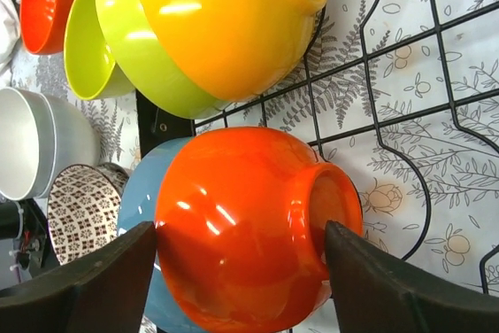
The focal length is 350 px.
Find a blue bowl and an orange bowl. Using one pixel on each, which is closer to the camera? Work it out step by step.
Blue bowl: at (139, 189), depth ≈ 15.6 cm
Orange bowl: at (236, 225), depth ≈ 12.7 cm
Compare the depths: 12.7 < 15.6
Closer to the camera: orange bowl
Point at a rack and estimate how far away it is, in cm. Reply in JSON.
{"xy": [409, 116], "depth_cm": 19.1}
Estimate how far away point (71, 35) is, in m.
0.358
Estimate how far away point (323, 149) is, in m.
0.227
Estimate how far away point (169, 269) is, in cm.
13.8
